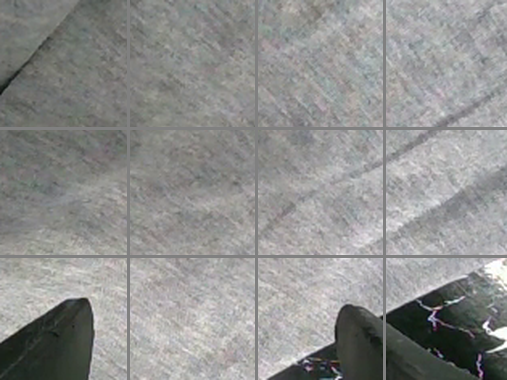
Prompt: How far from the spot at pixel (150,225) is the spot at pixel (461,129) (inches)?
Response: 3.3 inches

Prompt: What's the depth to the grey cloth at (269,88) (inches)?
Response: 5.9 inches

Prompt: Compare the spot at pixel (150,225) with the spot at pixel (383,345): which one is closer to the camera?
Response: the spot at pixel (383,345)

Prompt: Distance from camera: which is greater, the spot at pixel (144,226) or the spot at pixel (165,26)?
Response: the spot at pixel (144,226)

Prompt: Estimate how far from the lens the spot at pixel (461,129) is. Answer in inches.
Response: 6.2 inches

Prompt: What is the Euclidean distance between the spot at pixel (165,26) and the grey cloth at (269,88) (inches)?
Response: 1.3 inches

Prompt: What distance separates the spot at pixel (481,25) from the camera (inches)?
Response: 5.7 inches

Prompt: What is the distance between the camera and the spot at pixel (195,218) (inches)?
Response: 6.8 inches

